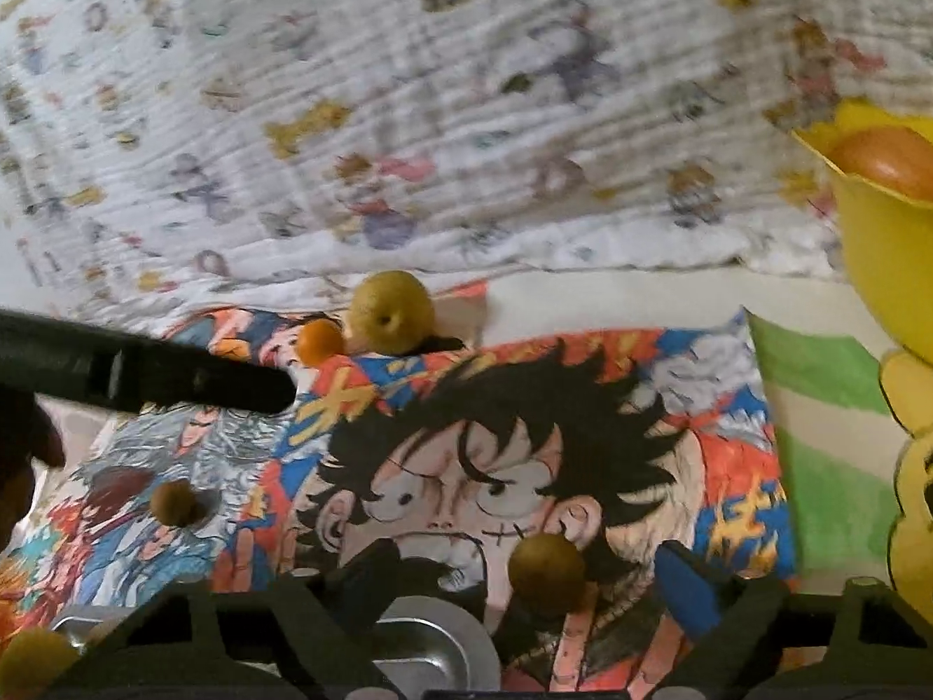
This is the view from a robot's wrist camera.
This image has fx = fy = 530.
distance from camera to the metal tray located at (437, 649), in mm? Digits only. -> 171
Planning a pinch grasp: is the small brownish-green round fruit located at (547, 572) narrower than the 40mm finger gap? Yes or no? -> yes
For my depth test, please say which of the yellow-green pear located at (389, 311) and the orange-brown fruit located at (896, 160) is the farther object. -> yellow-green pear
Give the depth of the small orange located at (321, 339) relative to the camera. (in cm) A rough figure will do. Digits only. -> 33
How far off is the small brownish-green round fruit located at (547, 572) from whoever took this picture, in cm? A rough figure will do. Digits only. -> 17
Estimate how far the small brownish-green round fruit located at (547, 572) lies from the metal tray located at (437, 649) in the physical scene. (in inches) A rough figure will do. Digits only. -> 2
